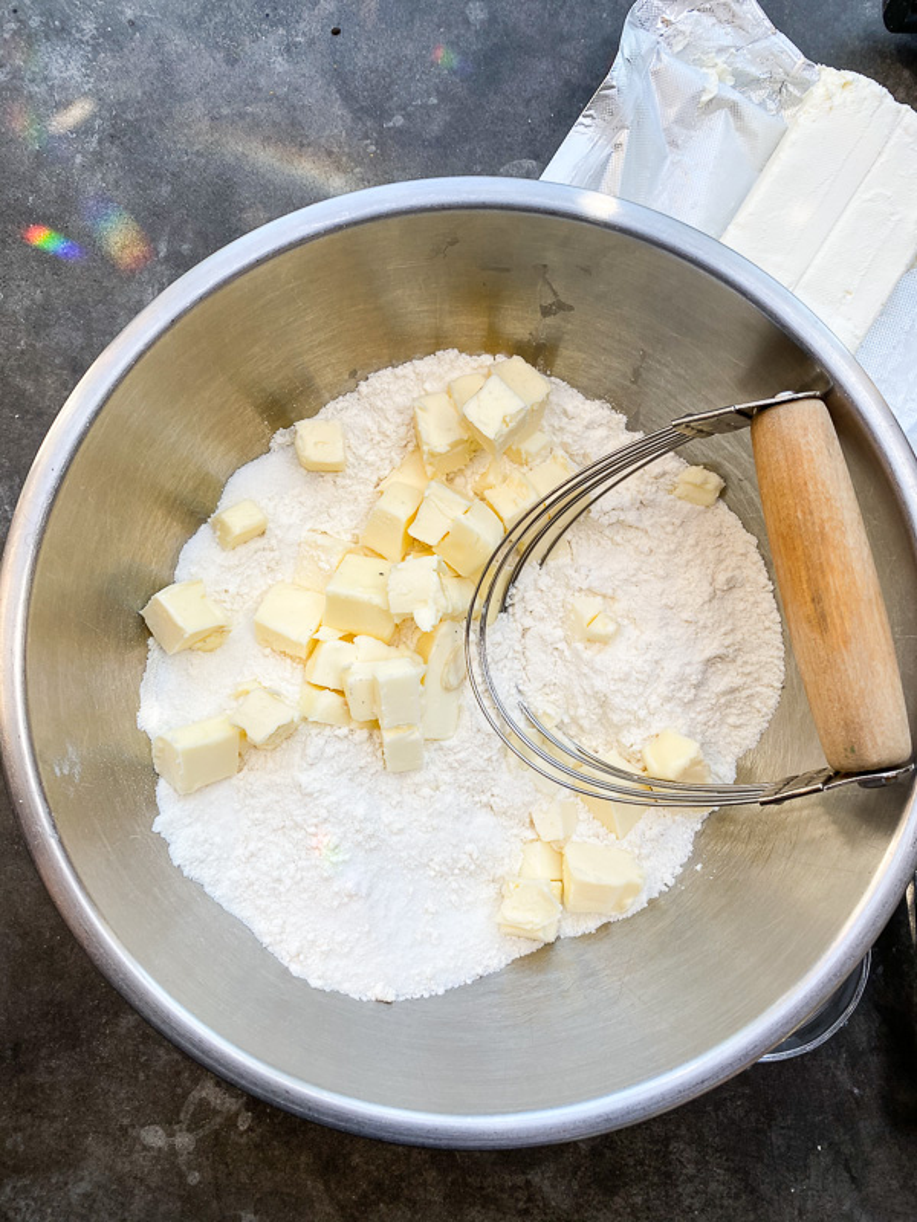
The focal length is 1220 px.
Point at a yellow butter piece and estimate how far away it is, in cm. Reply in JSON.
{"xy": [197, 753], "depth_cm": 35.5}
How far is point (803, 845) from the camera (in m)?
0.350
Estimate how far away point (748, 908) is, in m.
0.357
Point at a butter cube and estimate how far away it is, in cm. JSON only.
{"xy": [442, 680], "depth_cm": 36.9}
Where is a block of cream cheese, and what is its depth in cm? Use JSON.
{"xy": [813, 173], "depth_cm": 39.0}
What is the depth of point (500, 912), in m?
0.362
